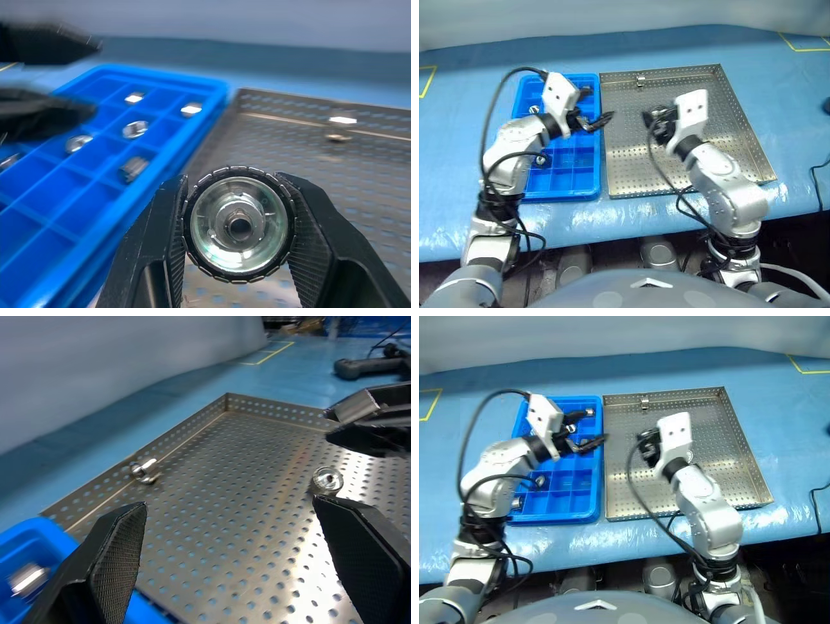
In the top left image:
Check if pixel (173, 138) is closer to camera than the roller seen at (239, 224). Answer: no
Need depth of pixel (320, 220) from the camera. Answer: 66 mm
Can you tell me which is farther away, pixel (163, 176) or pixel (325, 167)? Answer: pixel (325, 167)
